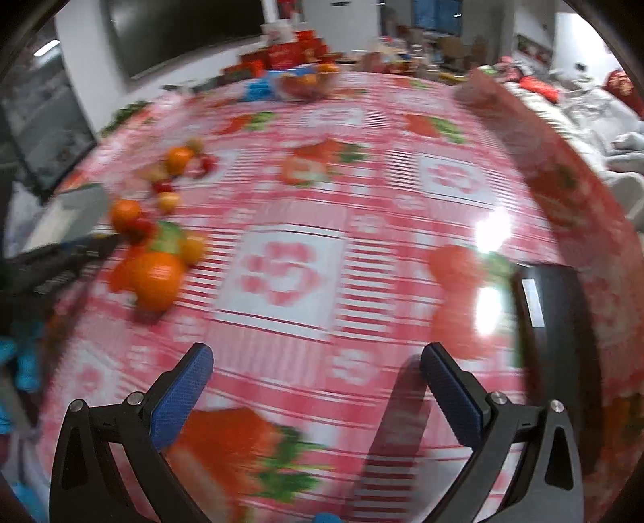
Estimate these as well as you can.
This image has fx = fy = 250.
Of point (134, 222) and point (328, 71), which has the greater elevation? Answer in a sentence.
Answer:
It's point (328, 71).
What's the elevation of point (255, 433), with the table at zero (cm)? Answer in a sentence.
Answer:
It's 0.0 cm up.
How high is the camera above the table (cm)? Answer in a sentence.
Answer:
It's 12.1 cm up.
